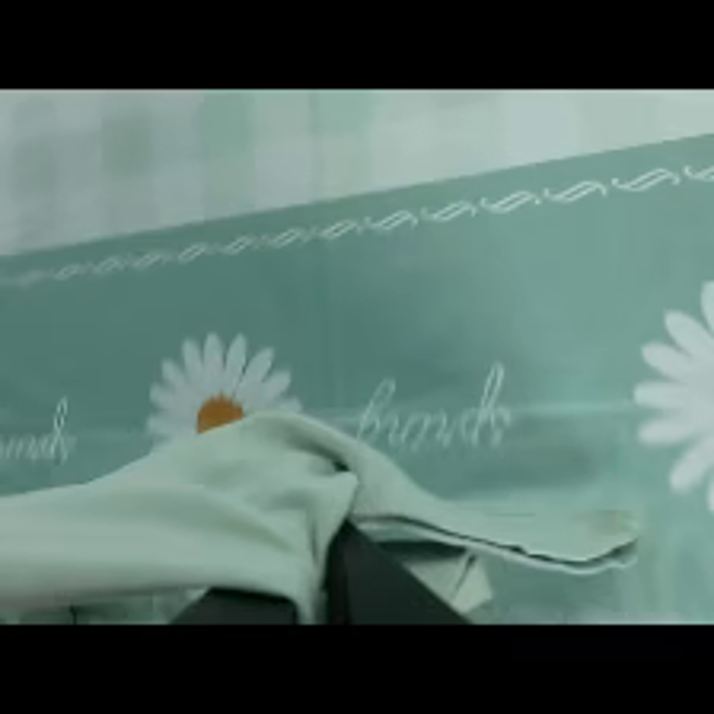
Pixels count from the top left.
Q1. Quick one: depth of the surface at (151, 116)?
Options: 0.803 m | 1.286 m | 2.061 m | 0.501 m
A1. 0.501 m

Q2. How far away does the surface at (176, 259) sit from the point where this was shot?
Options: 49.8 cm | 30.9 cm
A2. 49.8 cm

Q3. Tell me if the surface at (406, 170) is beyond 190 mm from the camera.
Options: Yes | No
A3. Yes

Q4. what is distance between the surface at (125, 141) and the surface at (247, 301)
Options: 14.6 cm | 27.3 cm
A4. 14.6 cm

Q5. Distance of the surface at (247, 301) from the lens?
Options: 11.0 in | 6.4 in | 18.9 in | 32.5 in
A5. 18.9 in

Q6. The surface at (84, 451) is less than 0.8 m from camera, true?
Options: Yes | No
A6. Yes

